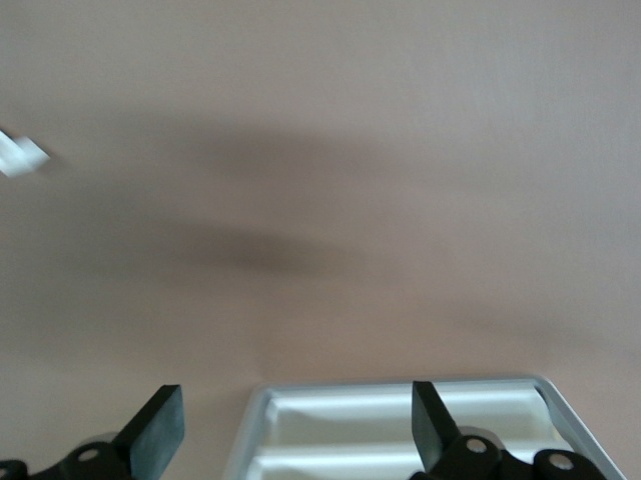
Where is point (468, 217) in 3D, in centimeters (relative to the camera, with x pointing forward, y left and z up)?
(32.4, -12.1, 2.3)

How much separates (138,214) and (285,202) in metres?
0.131

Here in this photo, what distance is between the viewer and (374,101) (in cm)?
29.7

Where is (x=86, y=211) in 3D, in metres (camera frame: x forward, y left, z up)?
(0.341, 0.210, 0.029)

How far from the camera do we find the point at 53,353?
1.302 feet

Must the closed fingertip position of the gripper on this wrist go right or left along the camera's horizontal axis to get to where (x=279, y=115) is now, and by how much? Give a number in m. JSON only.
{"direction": "left", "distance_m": 0.024}

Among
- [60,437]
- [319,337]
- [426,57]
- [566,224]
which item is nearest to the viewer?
[426,57]

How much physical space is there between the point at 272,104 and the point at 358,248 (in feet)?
0.452

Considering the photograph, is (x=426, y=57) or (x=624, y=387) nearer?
(x=426, y=57)

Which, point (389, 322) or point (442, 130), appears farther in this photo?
point (389, 322)

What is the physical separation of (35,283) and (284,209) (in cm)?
25.6

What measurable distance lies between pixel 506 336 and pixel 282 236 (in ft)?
0.749

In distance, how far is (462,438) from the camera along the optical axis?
10.8cm

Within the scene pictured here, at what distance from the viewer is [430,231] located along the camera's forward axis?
0.331 m

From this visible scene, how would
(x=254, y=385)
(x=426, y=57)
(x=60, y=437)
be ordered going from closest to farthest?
(x=426, y=57)
(x=254, y=385)
(x=60, y=437)

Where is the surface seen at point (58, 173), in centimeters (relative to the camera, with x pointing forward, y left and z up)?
(33.0, 22.7, 6.1)

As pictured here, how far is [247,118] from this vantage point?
1.006 feet

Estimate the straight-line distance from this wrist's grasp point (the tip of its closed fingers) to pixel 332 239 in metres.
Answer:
0.187

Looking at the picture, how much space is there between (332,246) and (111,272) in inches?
8.19

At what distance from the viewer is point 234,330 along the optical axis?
0.376 meters

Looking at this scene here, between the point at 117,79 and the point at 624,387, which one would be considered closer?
the point at 117,79

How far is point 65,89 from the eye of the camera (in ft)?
1.003

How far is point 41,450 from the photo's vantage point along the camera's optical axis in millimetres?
446

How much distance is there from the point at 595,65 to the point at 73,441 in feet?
2.036

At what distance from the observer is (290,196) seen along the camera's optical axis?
0.327 metres

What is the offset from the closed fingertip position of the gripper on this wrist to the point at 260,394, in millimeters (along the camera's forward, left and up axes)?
(210, 50, -83)

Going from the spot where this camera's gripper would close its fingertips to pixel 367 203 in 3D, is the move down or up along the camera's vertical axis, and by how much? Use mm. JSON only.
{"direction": "up", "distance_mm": 96}
